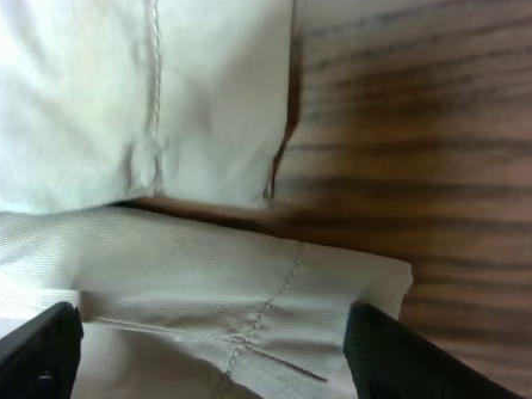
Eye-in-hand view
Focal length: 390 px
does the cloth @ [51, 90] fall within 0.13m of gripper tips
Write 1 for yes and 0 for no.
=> 1
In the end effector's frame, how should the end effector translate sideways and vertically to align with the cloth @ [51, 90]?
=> left 0.043m, up 0.051m
